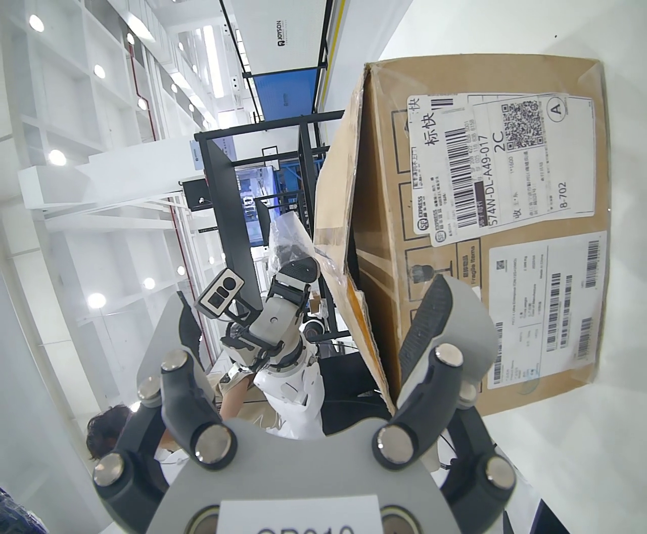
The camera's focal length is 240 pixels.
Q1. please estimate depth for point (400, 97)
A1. Roughly 0.133 meters.

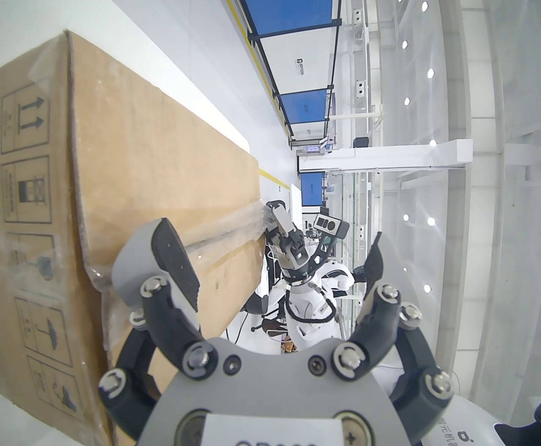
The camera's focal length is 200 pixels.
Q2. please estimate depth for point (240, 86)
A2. Roughly 2.293 meters.

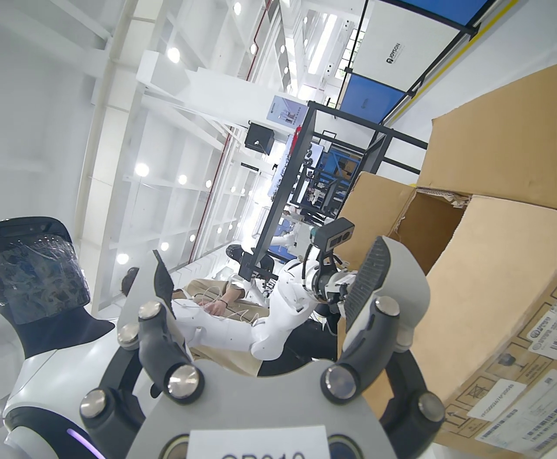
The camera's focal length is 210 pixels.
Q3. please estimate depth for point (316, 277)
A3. Roughly 0.387 meters.

